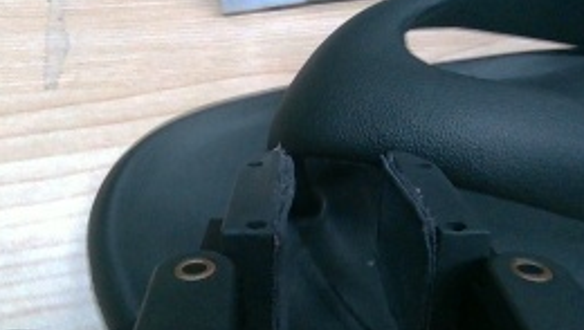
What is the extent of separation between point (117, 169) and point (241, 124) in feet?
0.147

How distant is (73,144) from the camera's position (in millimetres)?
170

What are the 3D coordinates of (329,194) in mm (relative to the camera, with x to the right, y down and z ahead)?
(11, 9, 148)

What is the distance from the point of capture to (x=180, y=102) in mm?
183

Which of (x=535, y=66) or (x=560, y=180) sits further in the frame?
(x=535, y=66)

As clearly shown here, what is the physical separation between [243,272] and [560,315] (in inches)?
1.77

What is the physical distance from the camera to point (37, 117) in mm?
176

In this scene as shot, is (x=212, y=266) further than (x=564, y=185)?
No

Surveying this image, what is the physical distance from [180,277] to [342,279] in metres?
0.070

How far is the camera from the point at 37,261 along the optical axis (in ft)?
0.479

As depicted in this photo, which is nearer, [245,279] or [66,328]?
[245,279]

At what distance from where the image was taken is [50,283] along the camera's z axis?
0.142m

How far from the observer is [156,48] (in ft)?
0.650

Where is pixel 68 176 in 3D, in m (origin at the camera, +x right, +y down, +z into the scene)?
(-0.075, 0.004, 0.163)

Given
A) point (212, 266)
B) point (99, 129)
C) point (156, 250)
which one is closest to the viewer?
point (212, 266)

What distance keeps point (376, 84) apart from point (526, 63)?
112mm

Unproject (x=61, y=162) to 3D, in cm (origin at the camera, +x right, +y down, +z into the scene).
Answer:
(-7.9, -0.1, 16.6)

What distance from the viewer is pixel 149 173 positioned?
161 mm

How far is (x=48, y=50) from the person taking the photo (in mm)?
196

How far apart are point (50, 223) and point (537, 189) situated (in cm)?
14.2

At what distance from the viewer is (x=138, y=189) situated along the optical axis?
15.6 centimetres

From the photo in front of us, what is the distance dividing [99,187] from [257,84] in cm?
6.9

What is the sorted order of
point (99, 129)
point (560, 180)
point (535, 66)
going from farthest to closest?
1. point (535, 66)
2. point (99, 129)
3. point (560, 180)
